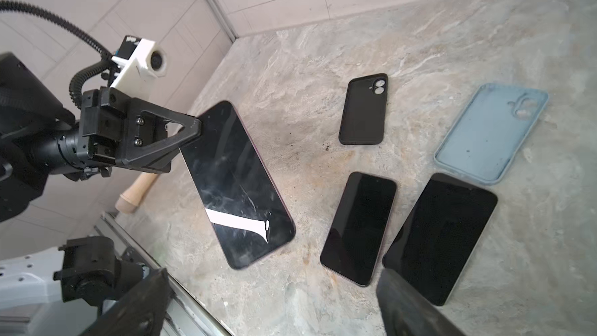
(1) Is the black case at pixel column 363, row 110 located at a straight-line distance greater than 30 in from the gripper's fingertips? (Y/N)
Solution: N
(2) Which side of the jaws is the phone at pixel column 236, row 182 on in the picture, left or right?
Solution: left
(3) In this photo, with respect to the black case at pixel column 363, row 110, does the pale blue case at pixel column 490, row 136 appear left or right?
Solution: right
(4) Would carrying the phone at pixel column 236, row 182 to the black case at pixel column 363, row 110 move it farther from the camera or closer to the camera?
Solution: farther
